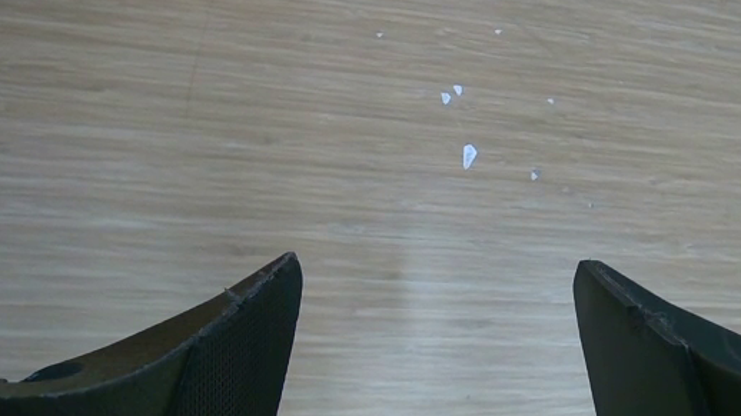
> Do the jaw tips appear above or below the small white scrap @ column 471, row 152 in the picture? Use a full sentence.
In the picture, the jaw tips are below the small white scrap @ column 471, row 152.
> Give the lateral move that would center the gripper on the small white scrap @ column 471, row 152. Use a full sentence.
The left-right offset of the small white scrap @ column 471, row 152 with respect to the end effector is 1.6cm to the right.
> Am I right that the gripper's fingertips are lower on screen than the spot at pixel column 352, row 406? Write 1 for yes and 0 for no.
0.
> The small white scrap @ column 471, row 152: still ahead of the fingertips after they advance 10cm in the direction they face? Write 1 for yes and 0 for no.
1
